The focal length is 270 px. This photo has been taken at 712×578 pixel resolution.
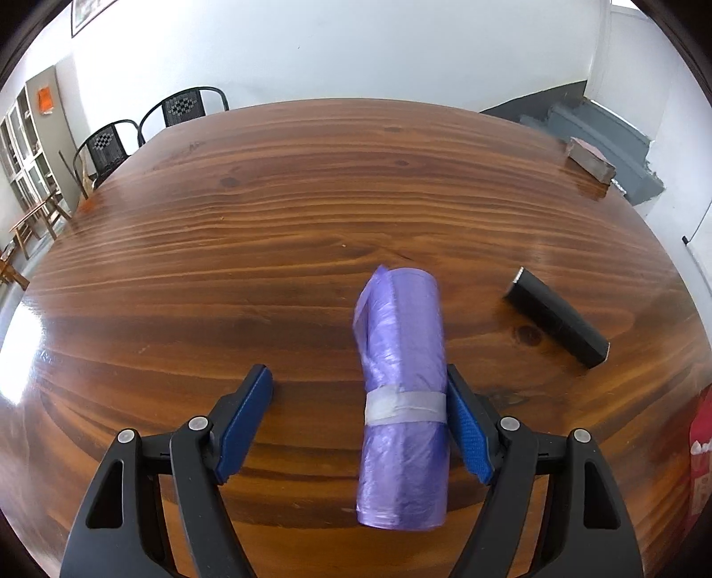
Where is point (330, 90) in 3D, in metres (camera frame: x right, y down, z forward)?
(-0.122, -1.237, 1.288)

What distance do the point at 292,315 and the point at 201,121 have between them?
52.4cm

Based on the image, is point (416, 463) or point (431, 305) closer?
point (416, 463)

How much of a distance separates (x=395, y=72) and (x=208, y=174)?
1539 millimetres

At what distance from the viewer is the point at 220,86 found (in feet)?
3.967

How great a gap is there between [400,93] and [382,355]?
1.726m

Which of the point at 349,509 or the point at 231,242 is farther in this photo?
the point at 231,242

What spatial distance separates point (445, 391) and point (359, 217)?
0.457ft

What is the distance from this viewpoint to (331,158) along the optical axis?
256 mm

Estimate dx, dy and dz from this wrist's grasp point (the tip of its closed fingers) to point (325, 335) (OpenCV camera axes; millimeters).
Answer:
(-13, -15, 7)

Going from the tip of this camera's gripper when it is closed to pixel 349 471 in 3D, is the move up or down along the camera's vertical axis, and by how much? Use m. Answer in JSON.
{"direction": "down", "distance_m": 0.039}

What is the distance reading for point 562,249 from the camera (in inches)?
7.24

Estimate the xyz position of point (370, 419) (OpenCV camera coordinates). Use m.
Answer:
(0.007, 0.045, 0.094)

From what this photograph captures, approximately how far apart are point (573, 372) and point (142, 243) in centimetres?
33.6

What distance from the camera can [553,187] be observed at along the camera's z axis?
0.255m

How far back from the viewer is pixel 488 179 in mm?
244

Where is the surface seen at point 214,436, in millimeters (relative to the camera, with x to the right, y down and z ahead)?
(-40, 42, 66)

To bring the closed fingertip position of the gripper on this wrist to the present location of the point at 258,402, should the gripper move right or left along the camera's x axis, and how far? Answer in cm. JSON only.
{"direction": "left", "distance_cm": 3.6}

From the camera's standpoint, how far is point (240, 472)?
9.5 cm

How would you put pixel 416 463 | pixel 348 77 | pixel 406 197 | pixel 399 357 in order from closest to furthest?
pixel 416 463, pixel 399 357, pixel 406 197, pixel 348 77

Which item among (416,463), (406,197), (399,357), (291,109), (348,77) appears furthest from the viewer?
(348,77)

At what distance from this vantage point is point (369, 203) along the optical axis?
20.6 cm

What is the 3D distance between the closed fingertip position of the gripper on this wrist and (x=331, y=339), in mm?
17

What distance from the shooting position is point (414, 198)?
0.695ft

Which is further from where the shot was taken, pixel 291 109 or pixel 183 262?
pixel 291 109

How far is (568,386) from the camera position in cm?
11.5

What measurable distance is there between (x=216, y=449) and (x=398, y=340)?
2.91 inches
